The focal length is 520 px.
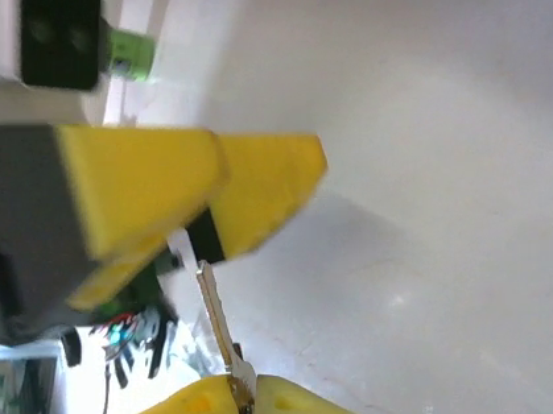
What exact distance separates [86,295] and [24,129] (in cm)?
4.6

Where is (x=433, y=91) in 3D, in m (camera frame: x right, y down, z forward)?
(0.065, -0.048, 0.220)

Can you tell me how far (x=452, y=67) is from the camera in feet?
0.70

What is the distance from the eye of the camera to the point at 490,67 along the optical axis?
0.20 m

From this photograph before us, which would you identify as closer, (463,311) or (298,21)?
(463,311)

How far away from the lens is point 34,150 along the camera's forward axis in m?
0.13

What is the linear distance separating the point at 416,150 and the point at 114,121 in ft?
1.71

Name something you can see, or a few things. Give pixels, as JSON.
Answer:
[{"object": "small silvery key", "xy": [217, 311]}]

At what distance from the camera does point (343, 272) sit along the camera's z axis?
25.8cm

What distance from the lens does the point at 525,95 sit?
0.18 meters

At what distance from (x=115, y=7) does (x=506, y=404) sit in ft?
2.29

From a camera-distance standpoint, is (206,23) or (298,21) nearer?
(298,21)

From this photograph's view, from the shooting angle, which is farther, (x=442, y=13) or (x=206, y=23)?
(x=206, y=23)

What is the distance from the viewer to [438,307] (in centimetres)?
20.7

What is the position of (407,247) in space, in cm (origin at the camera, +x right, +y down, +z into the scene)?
(5.5, 1.7, 22.4)

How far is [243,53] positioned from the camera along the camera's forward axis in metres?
0.37

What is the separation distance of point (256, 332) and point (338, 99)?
15.0 cm

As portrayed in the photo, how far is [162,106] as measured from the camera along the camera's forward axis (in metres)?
0.50
